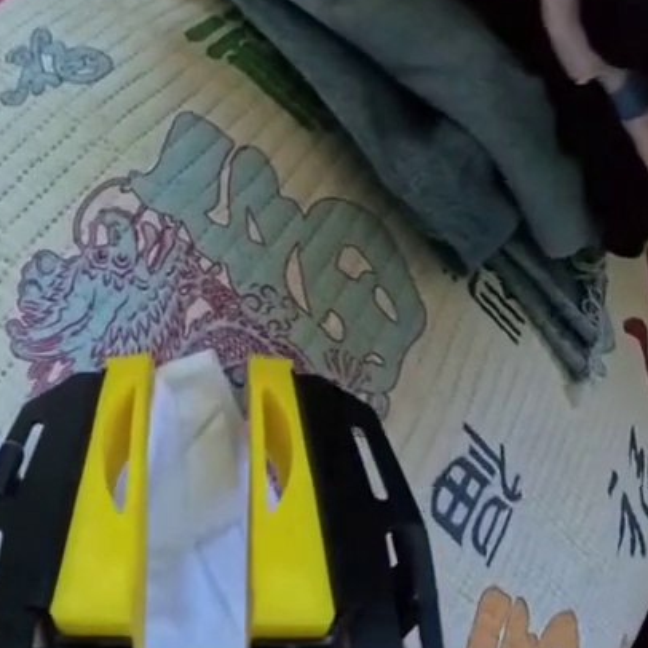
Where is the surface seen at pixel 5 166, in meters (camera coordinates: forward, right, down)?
(0.192, -0.165, -0.089)

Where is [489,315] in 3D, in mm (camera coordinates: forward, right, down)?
(318, 118, -7)

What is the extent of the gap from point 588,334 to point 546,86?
0.190m

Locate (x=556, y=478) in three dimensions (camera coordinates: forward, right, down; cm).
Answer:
(32.1, 18.4, 11.2)

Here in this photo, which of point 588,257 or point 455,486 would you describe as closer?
point 455,486

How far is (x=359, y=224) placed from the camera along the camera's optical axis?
0.283 m

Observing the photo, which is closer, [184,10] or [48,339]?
[48,339]

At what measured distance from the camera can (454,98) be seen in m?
0.252

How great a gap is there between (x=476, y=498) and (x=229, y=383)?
180 mm

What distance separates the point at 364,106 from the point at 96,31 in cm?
18.3

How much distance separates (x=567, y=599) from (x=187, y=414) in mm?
341

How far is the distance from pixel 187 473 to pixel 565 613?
1.098ft

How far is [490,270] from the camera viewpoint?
330mm

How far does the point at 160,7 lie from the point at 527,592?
49.8 centimetres

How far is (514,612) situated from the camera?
0.279 metres

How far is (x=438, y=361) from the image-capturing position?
0.285m

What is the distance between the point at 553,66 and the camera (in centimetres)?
23.5

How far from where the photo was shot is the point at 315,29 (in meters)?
0.258

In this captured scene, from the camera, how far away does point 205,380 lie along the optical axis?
0.213m

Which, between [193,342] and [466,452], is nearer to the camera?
[193,342]

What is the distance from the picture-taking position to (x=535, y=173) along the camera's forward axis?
0.273m

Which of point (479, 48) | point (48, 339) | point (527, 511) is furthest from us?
point (527, 511)

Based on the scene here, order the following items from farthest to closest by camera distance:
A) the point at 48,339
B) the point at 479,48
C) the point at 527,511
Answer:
the point at 527,511 > the point at 479,48 > the point at 48,339
